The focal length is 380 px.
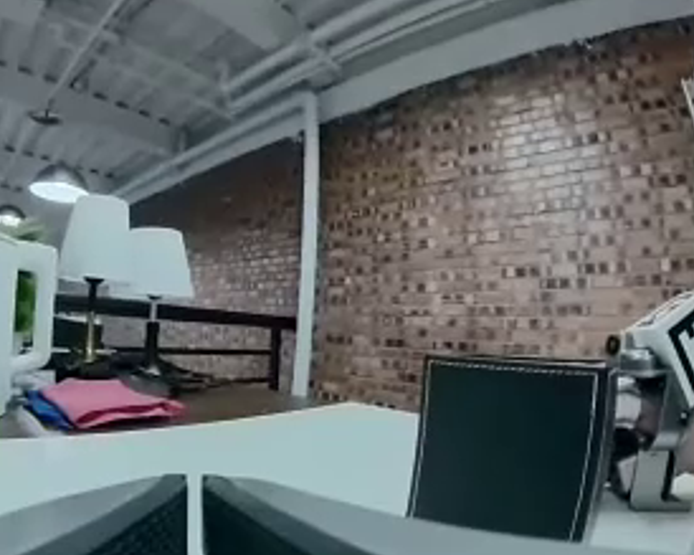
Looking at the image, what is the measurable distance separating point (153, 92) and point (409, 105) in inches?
93.49

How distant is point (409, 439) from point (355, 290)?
1.961 metres

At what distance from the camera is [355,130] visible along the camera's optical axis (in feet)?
8.545

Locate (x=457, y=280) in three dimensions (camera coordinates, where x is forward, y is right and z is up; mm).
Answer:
(2143, 582, -12)

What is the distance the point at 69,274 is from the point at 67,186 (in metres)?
2.591

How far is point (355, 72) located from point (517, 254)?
1.631 m

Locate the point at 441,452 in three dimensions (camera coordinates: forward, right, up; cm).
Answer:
(20.3, 5.4, -9.0)

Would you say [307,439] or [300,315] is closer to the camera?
[307,439]

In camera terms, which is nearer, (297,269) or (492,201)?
(492,201)

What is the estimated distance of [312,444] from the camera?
435mm

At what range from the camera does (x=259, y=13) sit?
2.132m

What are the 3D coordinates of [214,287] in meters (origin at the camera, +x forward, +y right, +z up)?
(3.219, -1.142, -0.088)

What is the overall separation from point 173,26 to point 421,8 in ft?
5.608

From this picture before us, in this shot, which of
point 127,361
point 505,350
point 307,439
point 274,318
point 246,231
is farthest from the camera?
point 246,231

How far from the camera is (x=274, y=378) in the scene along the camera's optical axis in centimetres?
245.7

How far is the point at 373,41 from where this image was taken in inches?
88.16

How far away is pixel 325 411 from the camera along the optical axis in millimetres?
633

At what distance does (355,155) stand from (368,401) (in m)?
1.551

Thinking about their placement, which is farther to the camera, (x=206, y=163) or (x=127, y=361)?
(x=206, y=163)

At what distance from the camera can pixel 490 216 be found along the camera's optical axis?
2.090m

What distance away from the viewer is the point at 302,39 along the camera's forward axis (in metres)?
2.254

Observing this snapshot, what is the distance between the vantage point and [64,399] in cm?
37.0

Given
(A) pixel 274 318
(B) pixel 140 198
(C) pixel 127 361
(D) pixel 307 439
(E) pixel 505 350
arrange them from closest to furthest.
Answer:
(D) pixel 307 439, (C) pixel 127 361, (E) pixel 505 350, (A) pixel 274 318, (B) pixel 140 198
